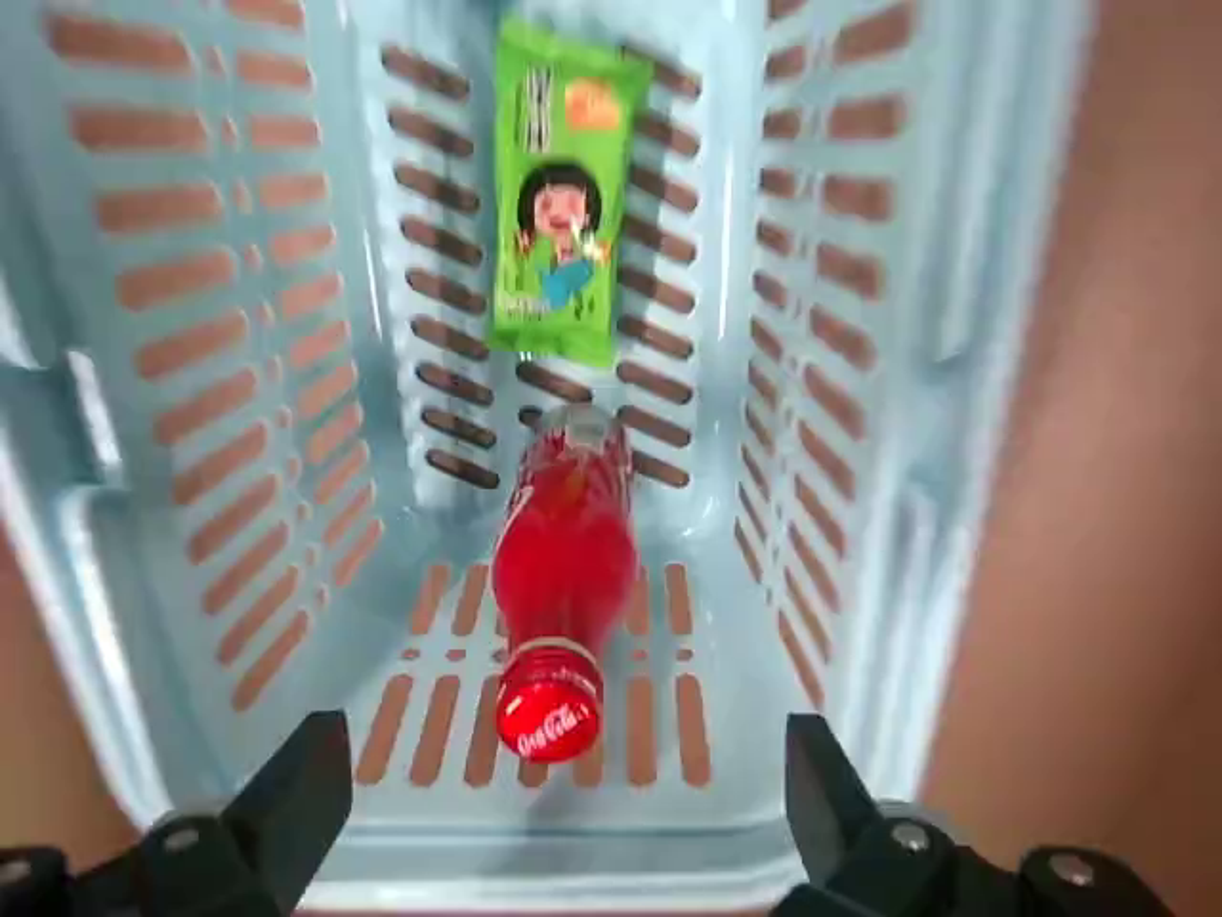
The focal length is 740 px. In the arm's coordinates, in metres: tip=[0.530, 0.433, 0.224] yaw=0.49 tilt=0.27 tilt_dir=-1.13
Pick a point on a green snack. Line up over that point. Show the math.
Green snack: pixel (558, 191)
Spot straight below the gripper: (596, 477)
Gap right in the image ≈ -0.015 m
Gap up in the image ≈ 0.099 m
Image right, in the arm's axes = (cos(yaw), sin(yaw)) = (cos(0.49), sin(0.49)) = (0.882, 0.471)
Image up, in the arm's axes = (-sin(yaw), cos(yaw)) = (-0.471, 0.882)
Move = gap right × image right + gap up × image up = -0.015 × (0.882, 0.471) + 0.099 × (-0.471, 0.882) = (-0.060, 0.080) m
New position = tip + move = (0.530, 0.433) + (-0.060, 0.080) = (0.470, 0.513) m
Length of the move = √((-0.060)² + 0.080²) = 0.100 m
Already lined up (within 0.02 m)? 0.100 ≥ 0.02, so no
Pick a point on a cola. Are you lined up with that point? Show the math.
Cola: pixel (558, 575)
Spot straight below the gripper: (596, 477)
Gap right in the image ≈ -0.011 m
Gap up in the image ≈ -0.011 m
Image right, in the arm's axes = (cos(yaw), sin(yaw)) = (cos(0.49), sin(0.49)) = (0.882, 0.471)
Image up, in the arm's axes = (-sin(yaw), cos(yaw)) = (-0.471, 0.882)
Move = gap right × image right + gap up × image up = -0.011 × (0.882, 0.471) + (-0.011) × (-0.471, 0.882) = (-0.005, -0.015) m
New position = tip + move = (0.530, 0.433) + (-0.005, -0.015) = (0.525, 0.418) m
Length of the move = √((-0.005)² + (-0.015)²) = 0.016 m
Lined up (within 0.02 m)? 0.016 < 0.02, so yes
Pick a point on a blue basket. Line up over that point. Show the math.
Blue basket: pixel (174, 381)
Spot straight below the gripper: (596, 477)
Gap right in the image ≈ -0.118 m
Gap up in the image ≈ 0.053 m
Image right, in the arm's axes = (cos(yaw), sin(yaw)) = (cos(0.49), sin(0.49)) = (0.882, 0.471)
Image up, in the arm's axes = (-sin(yaw), cos(yaw)) = (-0.471, 0.882)
Move = gap right × image right + gap up × image up = -0.118 × (0.882, 0.471) + 0.053 × (-0.471, 0.882) = (-0.129, -0.009) m
New position = tip + move = (0.530, 0.433) + (-0.129, -0.009) = (0.401, 0.424) m
Length of the move = √((-0.129)² + (-0.009)²) = 0.129 m
Already lined up (within 0.02 m)? 0.129 ≥ 0.02, so no
